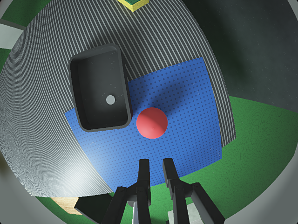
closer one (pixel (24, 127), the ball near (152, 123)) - the ball near (152, 123)
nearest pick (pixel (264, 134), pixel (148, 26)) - pixel (148, 26)
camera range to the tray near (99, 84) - 25.2 centimeters
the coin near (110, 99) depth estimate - 25.9 centimeters
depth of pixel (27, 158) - 31.3 centimeters
